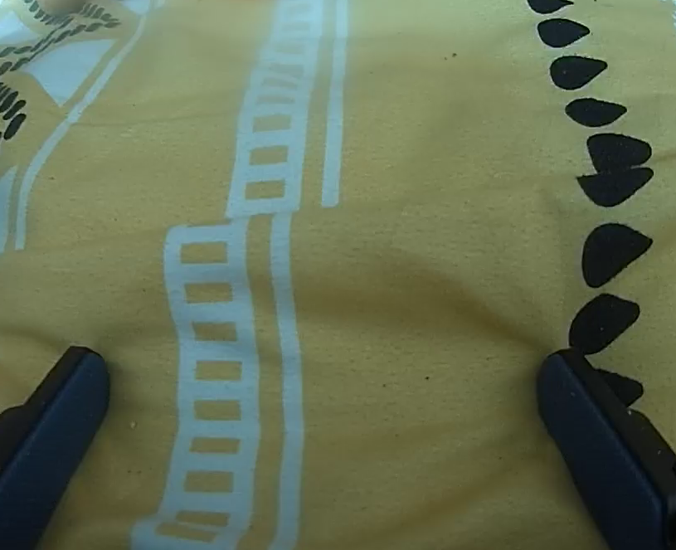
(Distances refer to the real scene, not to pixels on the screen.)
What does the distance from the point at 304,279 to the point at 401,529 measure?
2.09 inches

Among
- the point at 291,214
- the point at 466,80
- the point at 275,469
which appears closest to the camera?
the point at 275,469

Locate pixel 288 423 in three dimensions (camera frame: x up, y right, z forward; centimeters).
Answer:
(-2.8, -0.9, 9.2)

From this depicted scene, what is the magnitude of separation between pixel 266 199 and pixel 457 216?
44 millimetres

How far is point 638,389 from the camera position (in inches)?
3.53

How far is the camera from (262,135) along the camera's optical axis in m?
0.12

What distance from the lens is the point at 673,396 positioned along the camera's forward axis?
3.41 inches

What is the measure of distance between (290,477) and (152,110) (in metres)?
0.10

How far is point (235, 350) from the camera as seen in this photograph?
0.10 meters

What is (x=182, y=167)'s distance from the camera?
0.12 metres

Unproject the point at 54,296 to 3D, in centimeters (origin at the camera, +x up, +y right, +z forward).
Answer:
(-0.6, -6.4, 10.4)

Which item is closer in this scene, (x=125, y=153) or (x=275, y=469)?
(x=275, y=469)

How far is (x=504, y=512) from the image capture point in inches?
3.24

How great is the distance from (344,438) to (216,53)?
12.4 cm

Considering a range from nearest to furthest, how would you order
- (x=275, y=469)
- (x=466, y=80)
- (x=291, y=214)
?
(x=275, y=469)
(x=291, y=214)
(x=466, y=80)

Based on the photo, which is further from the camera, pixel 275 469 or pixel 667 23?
pixel 667 23

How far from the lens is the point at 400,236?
0.357ft

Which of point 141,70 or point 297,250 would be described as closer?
point 297,250

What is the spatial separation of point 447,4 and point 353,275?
0.11 metres

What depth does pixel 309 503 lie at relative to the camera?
0.09 meters

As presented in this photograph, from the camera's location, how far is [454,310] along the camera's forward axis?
0.10m

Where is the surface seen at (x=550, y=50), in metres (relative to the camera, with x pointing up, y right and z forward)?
(0.067, 0.067, 0.137)
